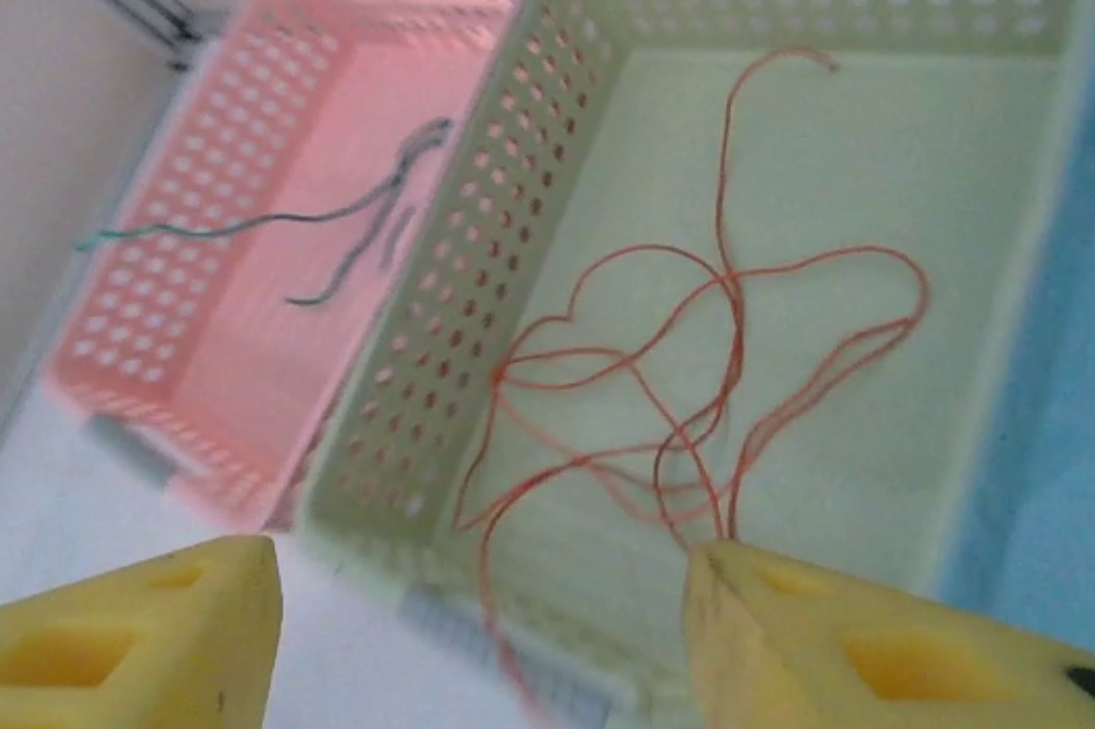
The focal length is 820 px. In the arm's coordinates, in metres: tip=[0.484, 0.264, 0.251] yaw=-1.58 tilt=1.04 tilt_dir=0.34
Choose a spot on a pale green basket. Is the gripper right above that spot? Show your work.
Pale green basket: at (929, 148)
Going straight down, the gripper lands at: (824, 665)
Error right in the image ≈ 0.073 m
Error up in the image ≈ 0.183 m
Image right, in the arm's axes = (cos(yaw), sin(yaw)) = (cos(-1.58), sin(-1.58)) = (-0.009, -1.000)
Image up, in the arm's axes = (-sin(yaw), cos(yaw)) = (1.000, -0.009)
Move = error right * image right + error up * image up = 0.073 * (-0.009, -1.000) + 0.183 * (1.000, -0.009) = (0.182, -0.075) m
Goal = tip + move = (0.484, 0.264) + (0.182, -0.075) = (0.666, 0.189) m
Distance to move = sqrt(0.182^2 + (-0.075)^2) = 0.197 m
Lined up (within 0.02 m)? 0.197 >= 0.02, so no
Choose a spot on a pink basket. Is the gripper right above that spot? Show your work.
Pink basket: at (186, 344)
Going straight down, the gripper lands at: (824, 665)
Error right in the image ≈ -0.338 m
Error up in the image ≈ 0.183 m
Image right, in the arm's axes = (cos(yaw), sin(yaw)) = (cos(-1.58), sin(-1.58)) = (-0.009, -1.000)
Image up, in the arm's axes = (-sin(yaw), cos(yaw)) = (1.000, -0.009)
Move = error right * image right + error up * image up = -0.338 * (-0.009, -1.000) + 0.183 * (1.000, -0.009) = (0.186, 0.336) m
Goal = tip + move = (0.484, 0.264) + (0.186, 0.336) = (0.670, 0.600) m
Distance to move = sqrt(0.186^2 + 0.336^2) = 0.384 m
Lined up (within 0.02 m)? 0.384 >= 0.02, so no
